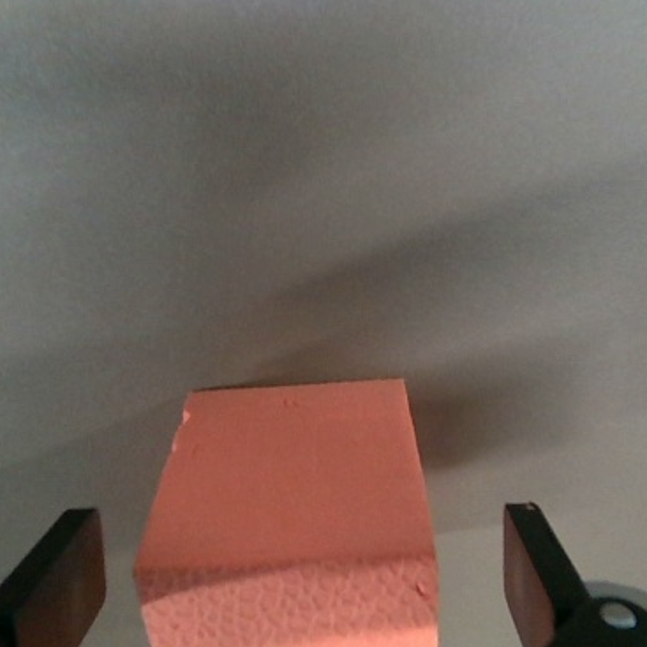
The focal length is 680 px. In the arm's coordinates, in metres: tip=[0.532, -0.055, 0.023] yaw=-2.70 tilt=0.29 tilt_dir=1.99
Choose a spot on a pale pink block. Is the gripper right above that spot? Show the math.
Pale pink block: pixel (284, 572)
Going straight down, the gripper lands at: (304, 513)
Gap right in the image ≈ -0.002 m
Gap up in the image ≈ 0.017 m (measured in the arm's xy plane; from this camera angle, the point appears below the landing spot)
Image right, in the arm's axes = (cos(yaw), sin(yaw)) = (cos(-2.70), sin(-2.70)) = (-0.904, -0.427)
Image up, in the arm's axes = (-sin(yaw), cos(yaw)) = (0.427, -0.904)
Move = gap right × image right + gap up × image up = -0.002 × (-0.904, -0.427) + 0.017 × (0.427, -0.904) = (0.009, -0.015) m
New position = tip + move = (0.532, -0.055) + (0.009, -0.015) = (0.541, -0.070) m
Distance to move = √(0.009² + (-0.015)²) = 0.017 m
Lined up (within 0.02 m)? 0.017 < 0.02, so yes
